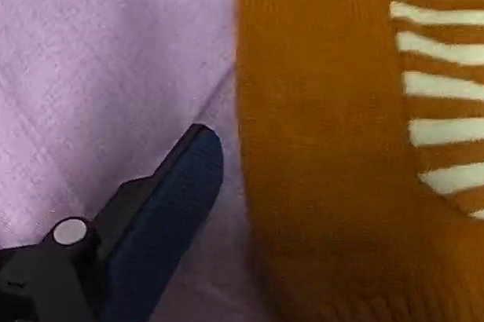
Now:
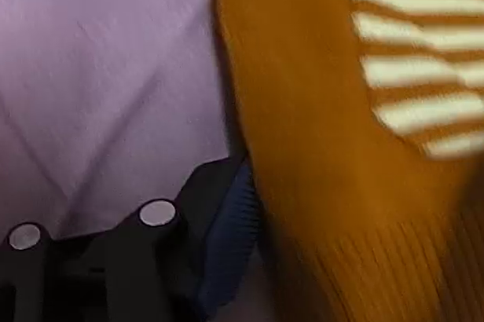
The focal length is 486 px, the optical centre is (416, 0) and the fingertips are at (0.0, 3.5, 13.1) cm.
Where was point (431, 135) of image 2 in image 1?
[480, 198]
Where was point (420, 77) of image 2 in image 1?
[473, 135]
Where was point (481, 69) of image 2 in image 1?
out of view
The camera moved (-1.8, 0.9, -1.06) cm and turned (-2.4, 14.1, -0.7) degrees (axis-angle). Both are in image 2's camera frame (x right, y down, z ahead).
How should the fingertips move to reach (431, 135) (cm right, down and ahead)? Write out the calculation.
In image 1: (480, 198)
Lens distortion: large, but it mostly cancels out here
Corrected for the turn = (480, 198) rotated by (2.4, -14.1, 0.7) degrees = (357, 174)
Parallax in x = 357 - 431 = -74 px
Pixels from centre = 357 - 416 = -59 px
Depth = (focal length * move right - pixels from centre * move ahead) / parallax = (486 * (-1.8) - (-59) * (-1.06)) / (-74) = (-874.8 - 62.54) / (-74) = -937.34 / (-74) = 12.7 cm
Right of the camera = (x - centre x) * depth / focal length = (431 - 416) * 12.7 / 486 = 0.4 cm
Down from the camera = (y - centre y) * depth / focal length = (135 - 0) * 12.7 / 486 = 3.5 cm
Offset = (right, down, depth) - fingertips = (0.4, 3.5, 12.7) - (0.0, 3.5, 13.1) = (0.4, 0.0, -0.4) cm
Between the fingers? yes
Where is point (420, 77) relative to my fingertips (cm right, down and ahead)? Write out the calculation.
In image 1: (473, 135)
Lens distortion: small
Corrected for the turn = (473, 135) rotated by (2.4, -14.1, 0.7) degrees = (351, 113)
Parallax in x = 351 - 420 = -69 px
Pixels from centre = 351 - 416 = -65 px
Depth = (focal length * move right - pixels from centre * move ahead) / parallax = (486 * (-1.8) - (-65) * (-1.06)) / (-69) = (-874.8 - 68.9) / (-69) = -943.7 / (-69) = 13.7 cm
Right of the camera = (x - centre x) * depth / focal length = (420 - 416) * 13.7 / 486 = 0.1 cm
Down from the camera = (y - centre y) * depth / focal length = (77 - 0) * 13.7 / 486 = 2.2 cm
Offset = (right, down, depth) - fingertips = (0.1, 2.2, 13.7) - (0.0, 3.5, 13.1) = (0.1, -1.3, 0.6) cm
Between the fingers? maybe
